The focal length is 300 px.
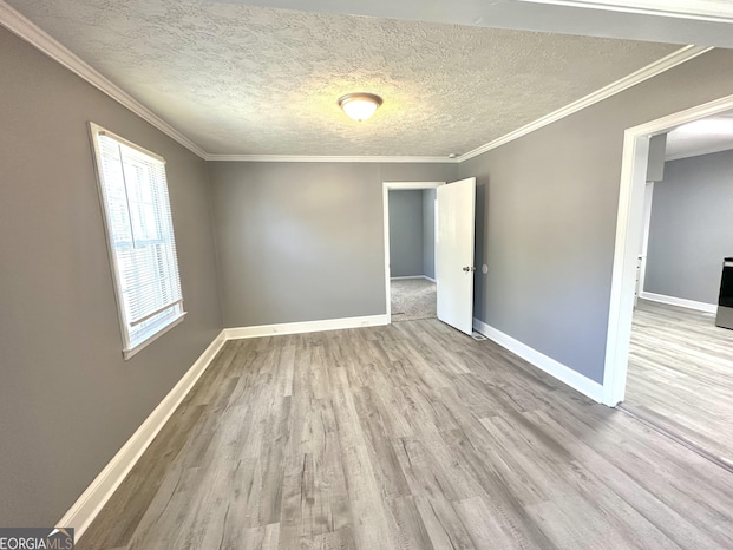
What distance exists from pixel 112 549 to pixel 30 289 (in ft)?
4.09

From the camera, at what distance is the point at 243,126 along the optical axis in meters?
2.75

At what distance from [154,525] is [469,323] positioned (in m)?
3.49

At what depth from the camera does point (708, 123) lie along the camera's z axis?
3.02 meters

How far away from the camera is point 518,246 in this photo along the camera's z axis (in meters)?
3.26

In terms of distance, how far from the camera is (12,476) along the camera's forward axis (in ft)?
3.87

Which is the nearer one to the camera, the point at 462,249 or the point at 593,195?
the point at 593,195

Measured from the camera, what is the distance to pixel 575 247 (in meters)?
2.57

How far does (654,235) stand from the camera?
5130 millimetres

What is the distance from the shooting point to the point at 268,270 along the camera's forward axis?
13.4 feet

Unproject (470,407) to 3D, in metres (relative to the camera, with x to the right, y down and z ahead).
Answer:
(0.84, 1.07, 2.40)

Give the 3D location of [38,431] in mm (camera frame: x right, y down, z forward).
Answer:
(-1419, 676, 1290)

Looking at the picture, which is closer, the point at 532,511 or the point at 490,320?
the point at 532,511

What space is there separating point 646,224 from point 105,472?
7.48 m

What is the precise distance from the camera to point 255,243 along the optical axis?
4011 millimetres

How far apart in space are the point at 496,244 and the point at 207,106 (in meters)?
3.28

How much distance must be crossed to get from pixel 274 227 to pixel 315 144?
1239mm

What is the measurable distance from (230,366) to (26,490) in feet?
6.83

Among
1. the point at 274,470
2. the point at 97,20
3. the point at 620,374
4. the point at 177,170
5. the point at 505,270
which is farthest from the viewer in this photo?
the point at 505,270

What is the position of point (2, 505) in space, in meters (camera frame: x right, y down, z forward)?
(-1.39, 0.88, 1.14)

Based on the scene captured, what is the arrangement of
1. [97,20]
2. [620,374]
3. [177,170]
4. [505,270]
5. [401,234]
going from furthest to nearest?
1. [401,234]
2. [505,270]
3. [177,170]
4. [620,374]
5. [97,20]

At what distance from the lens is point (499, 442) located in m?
2.01

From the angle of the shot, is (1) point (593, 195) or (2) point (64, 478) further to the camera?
(1) point (593, 195)
